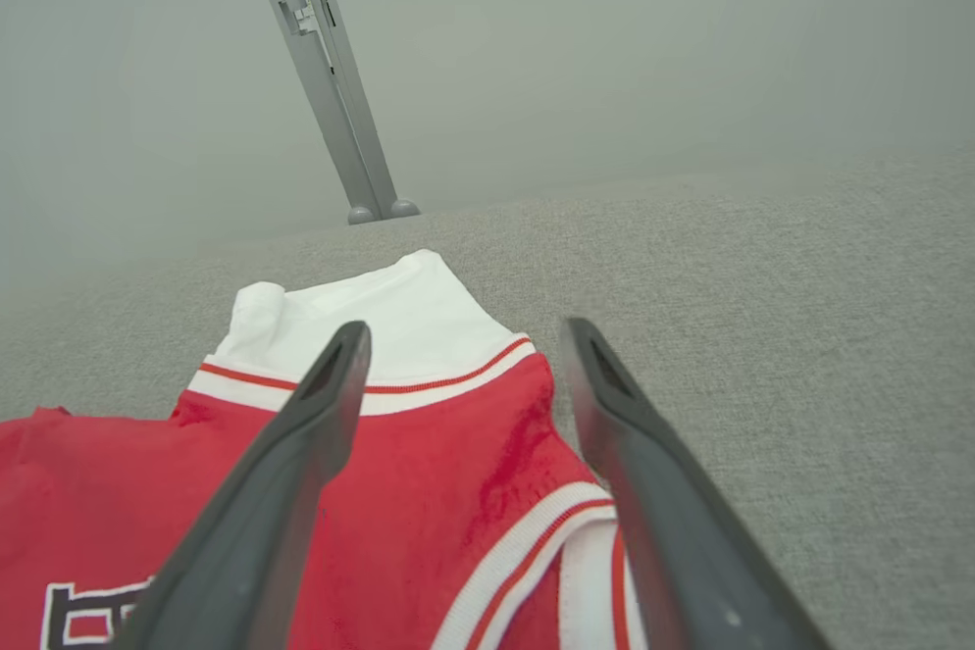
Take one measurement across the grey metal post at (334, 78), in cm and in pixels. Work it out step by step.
Actual size ≈ 7.5 cm
Opposite edges: (303, 90), (358, 70)
Size in pixels = √((358 - 303)² + (90 - 70)²) = 59 px
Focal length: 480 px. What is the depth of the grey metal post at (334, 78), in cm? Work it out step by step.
Depth = focal length · actual size / size in pixels = 480 · 7.5 / 59 = 61.0 cm
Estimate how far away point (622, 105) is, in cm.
57.1
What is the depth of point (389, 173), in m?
0.663
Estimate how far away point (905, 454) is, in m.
0.149
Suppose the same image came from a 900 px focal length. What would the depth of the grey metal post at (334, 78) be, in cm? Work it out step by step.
Depth = focal length · actual size / size in pixels = 900 · 7.5 / 59 = 114.4 cm
